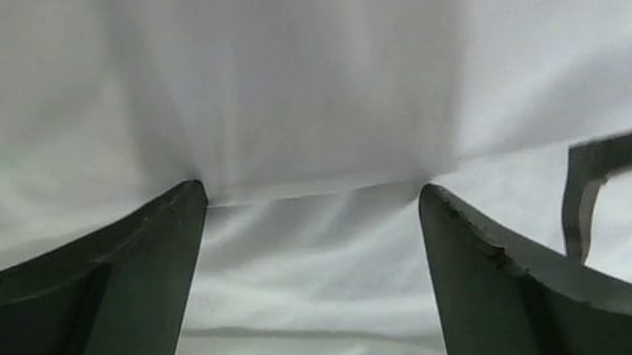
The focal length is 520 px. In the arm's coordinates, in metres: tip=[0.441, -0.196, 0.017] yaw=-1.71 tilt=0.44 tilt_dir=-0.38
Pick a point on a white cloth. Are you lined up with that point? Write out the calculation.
White cloth: at (271, 4)
Where the gripper would land: (308, 191)
Error right in the picture: about -0.010 m
Error up in the picture: about 0.055 m
Picture right, in the arm's axes = (cos(yaw), sin(yaw)) = (cos(-1.71), sin(-1.71)) = (-0.139, -0.990)
Picture up, in the arm's axes = (-sin(yaw), cos(yaw)) = (0.990, -0.139)
Move = error right * picture right + error up * picture up = -0.010 * (-0.139, -0.990) + 0.055 * (0.990, -0.139) = (0.056, 0.002) m
Target = tip + move = (0.441, -0.196) + (0.056, 0.002) = (0.497, -0.194) m
Length of the move = sqrt(0.056^2 + 0.002^2) = 0.056 m
Lined up (within 0.02 m)? 0.056 >= 0.02, so no
